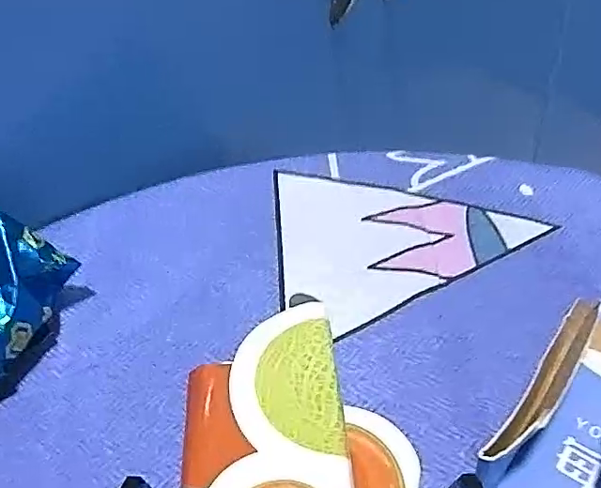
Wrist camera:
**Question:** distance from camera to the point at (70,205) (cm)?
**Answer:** 27.7 cm.

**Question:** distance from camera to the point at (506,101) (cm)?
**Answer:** 58.1 cm.

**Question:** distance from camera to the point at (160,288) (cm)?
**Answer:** 18.7 cm.

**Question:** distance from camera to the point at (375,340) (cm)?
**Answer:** 16.8 cm.

